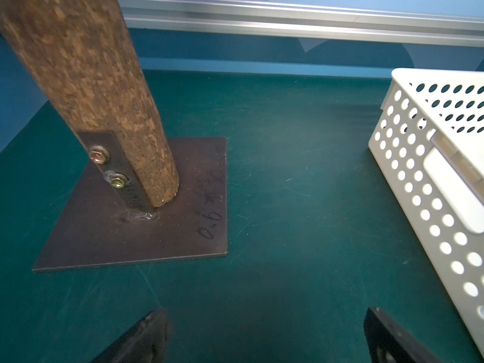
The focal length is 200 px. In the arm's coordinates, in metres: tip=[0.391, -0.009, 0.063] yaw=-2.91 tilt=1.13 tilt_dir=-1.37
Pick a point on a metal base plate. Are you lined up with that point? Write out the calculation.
Metal base plate: pixel (95, 237)
Going straight down, the gripper lands at: (263, 330)
Error right in the picture ≈ -0.134 m
Error up in the picture ≈ 0.058 m
Picture right, in the arm's axes = (cos(yaw), sin(yaw)) = (cos(-2.91), sin(-2.91)) = (-0.973, -0.230)
Picture up, in the arm's axes = (-sin(yaw), cos(yaw)) = (0.230, -0.973)
Move = error right × picture right + error up × picture up = -0.134 × (-0.973, -0.230) + 0.058 × (0.230, -0.973) = (0.144, -0.026) m
Goal = tip + move = (0.391, -0.009) + (0.144, -0.026) = (0.535, -0.035) m
Length of the move = √(0.144² + (-0.026)²) = 0.146 m
Lined up (within 0.02 m)? 0.146 ≥ 0.02, so no
